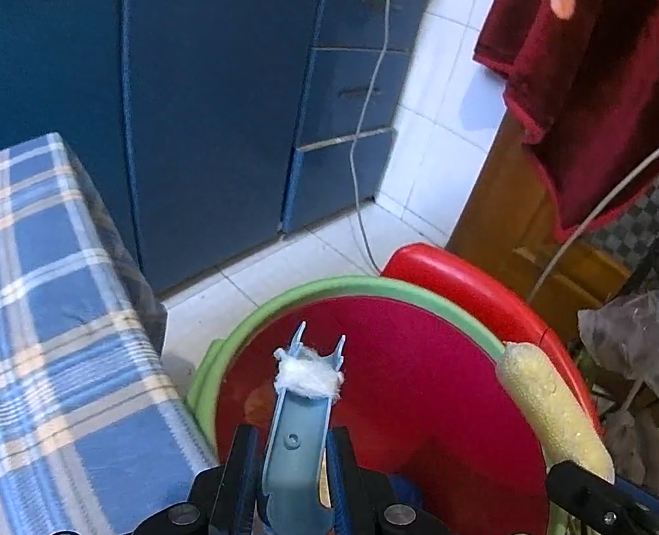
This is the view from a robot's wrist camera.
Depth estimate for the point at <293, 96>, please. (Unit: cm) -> 76.7
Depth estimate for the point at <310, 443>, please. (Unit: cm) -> 11.3
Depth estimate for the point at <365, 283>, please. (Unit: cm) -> 29.4
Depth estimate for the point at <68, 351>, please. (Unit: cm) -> 13.8
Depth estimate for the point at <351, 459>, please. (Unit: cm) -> 9.4
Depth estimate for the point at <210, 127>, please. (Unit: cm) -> 66.2
